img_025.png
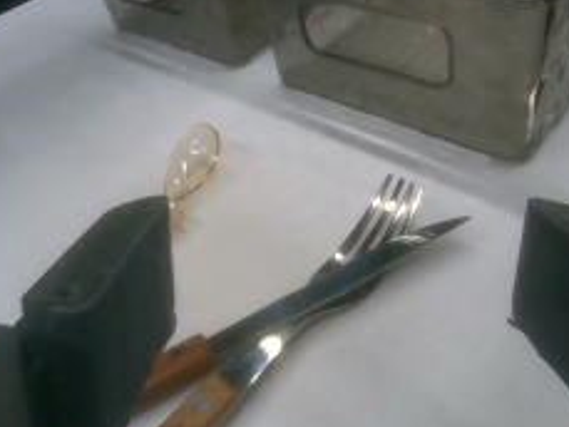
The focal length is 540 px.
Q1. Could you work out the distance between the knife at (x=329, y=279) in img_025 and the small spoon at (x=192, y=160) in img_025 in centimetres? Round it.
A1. 12

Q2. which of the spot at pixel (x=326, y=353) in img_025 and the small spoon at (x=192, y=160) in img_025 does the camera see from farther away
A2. small spoon at (x=192, y=160) in img_025

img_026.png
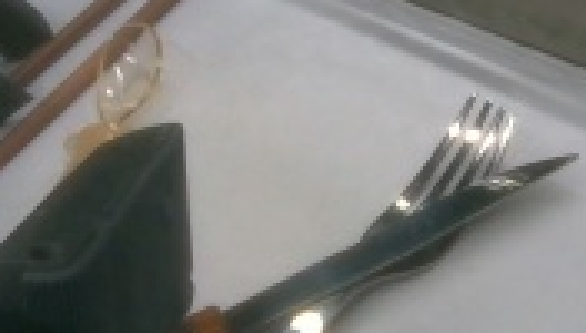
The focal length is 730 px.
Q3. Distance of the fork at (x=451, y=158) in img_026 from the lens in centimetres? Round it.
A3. 23

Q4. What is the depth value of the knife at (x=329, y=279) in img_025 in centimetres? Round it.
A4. 20

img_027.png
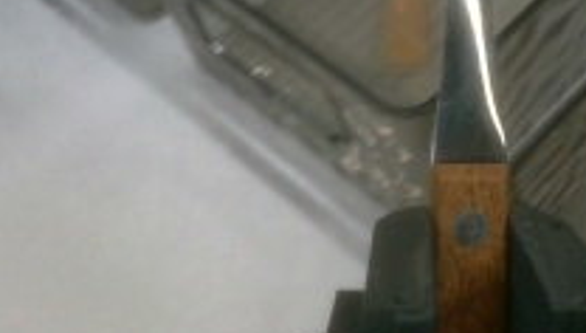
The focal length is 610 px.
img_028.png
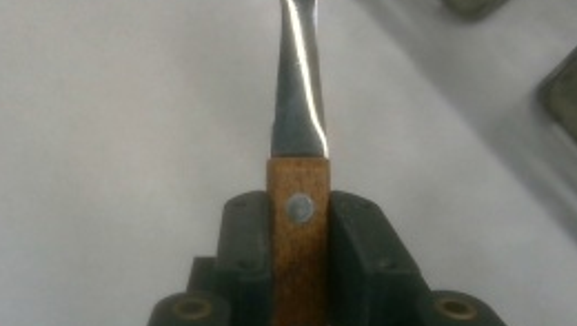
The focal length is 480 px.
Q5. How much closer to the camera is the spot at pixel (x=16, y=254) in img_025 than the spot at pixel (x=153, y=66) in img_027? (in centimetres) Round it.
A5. 5

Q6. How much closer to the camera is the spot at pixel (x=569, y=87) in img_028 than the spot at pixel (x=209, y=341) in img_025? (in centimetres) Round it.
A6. 3

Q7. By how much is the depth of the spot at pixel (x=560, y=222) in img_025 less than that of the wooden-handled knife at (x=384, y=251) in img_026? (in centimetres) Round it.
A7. 11

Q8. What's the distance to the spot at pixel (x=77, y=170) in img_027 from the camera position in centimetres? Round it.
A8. 29

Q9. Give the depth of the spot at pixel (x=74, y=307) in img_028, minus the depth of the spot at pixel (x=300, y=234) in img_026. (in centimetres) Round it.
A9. -6

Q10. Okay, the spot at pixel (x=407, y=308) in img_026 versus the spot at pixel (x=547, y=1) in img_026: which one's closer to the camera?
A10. spot at pixel (x=407, y=308) in img_026

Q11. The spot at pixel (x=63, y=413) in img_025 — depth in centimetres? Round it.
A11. 7

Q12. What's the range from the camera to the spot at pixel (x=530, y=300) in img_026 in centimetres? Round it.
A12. 19

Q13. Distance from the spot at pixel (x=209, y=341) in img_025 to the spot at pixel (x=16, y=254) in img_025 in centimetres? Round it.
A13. 13

